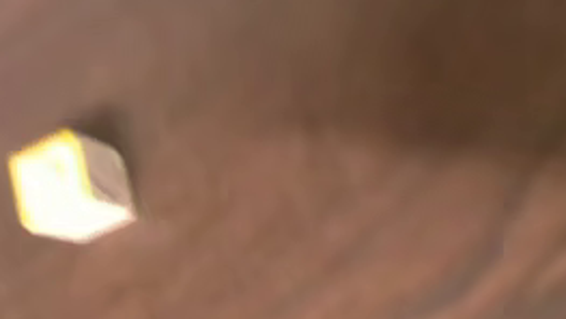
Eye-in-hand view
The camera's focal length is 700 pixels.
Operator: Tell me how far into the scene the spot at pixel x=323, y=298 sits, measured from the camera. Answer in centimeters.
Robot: About 24.8 centimeters.
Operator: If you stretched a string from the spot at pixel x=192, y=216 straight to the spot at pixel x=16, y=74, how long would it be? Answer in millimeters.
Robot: It's about 115 millimeters.
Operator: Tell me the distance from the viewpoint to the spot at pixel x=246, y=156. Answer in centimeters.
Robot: Depth: 27.4 centimeters.
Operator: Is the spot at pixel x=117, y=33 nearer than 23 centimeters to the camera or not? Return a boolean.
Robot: false
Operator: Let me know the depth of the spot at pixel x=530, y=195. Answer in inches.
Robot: Somewhere near 9.0 inches.
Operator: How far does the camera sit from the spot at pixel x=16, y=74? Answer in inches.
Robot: Close to 12.9 inches.
